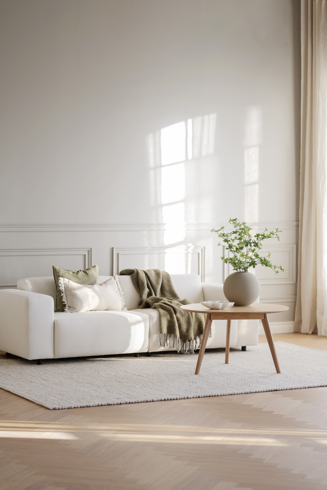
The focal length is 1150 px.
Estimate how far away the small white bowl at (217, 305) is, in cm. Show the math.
Endpoints: (200, 303), (234, 303)
Physical size ≈ 27.2 cm
Apparent size = 234 − 200 = 34 px
Distance = focal length × physical size ÷ apparent size = 1150 × 27.2 ÷ 34 = 920.0 cm
